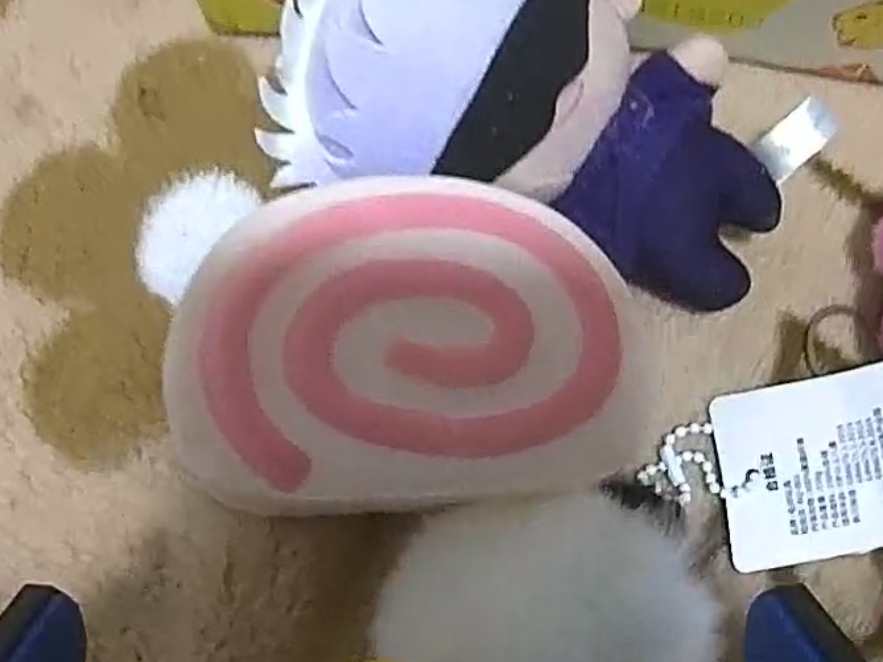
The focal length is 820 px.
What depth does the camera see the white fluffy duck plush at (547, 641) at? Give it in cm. around 12.1 centimeters
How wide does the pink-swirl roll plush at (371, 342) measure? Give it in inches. around 2.0 inches
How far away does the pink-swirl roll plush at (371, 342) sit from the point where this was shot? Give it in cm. around 12.2 centimeters
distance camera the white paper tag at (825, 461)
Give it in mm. around 163 millimeters
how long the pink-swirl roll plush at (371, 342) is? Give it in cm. around 7.6 centimeters
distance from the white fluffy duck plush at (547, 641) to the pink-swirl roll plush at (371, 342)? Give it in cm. around 5.4 centimeters
